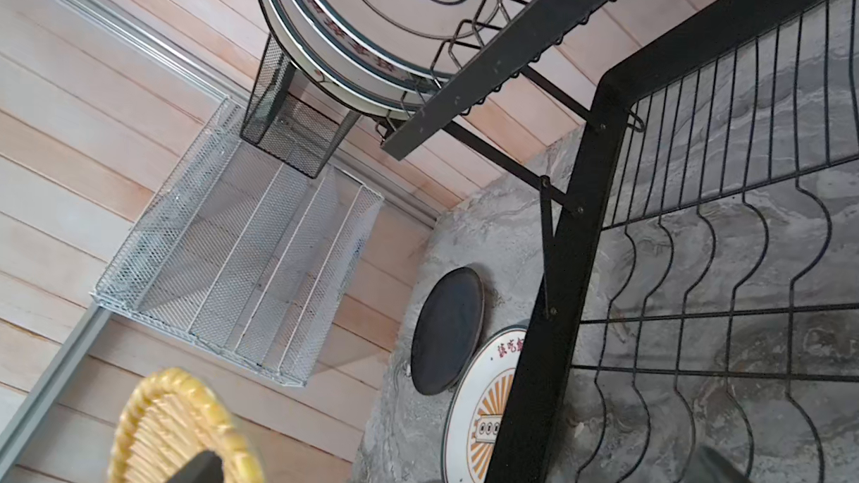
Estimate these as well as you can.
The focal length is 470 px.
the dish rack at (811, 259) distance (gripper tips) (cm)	30.9
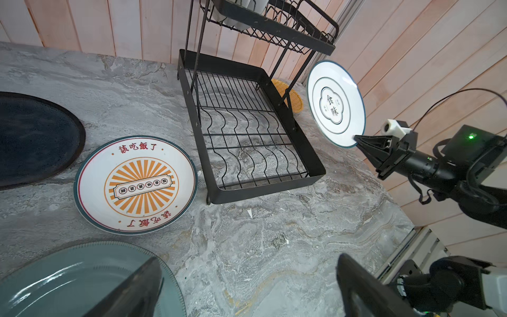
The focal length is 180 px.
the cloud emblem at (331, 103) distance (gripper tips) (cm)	42.8
